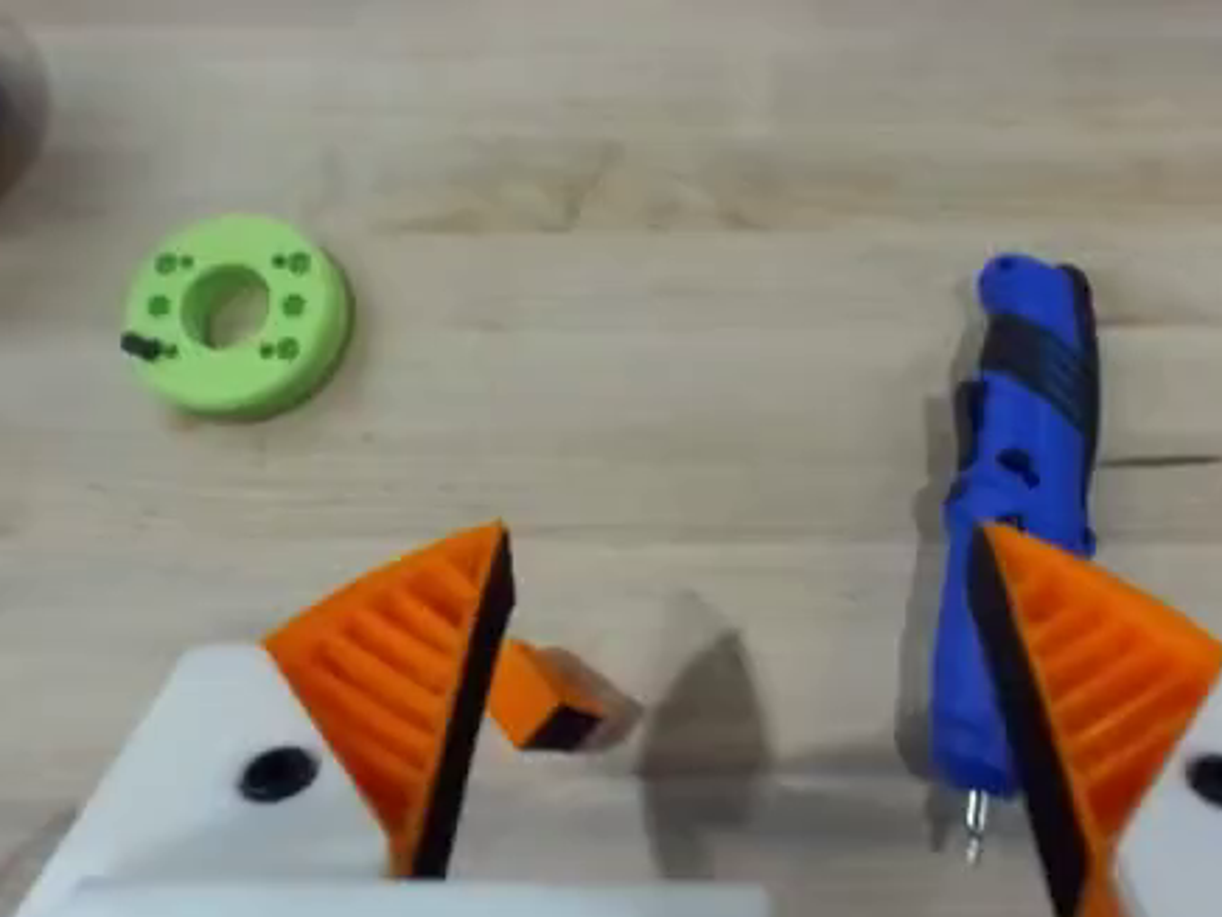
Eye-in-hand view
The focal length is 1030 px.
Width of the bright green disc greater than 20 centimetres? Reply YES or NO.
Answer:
NO
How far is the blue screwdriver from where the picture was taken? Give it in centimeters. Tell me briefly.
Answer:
In camera coordinates, the blue screwdriver has a depth of 38.0 centimetres.
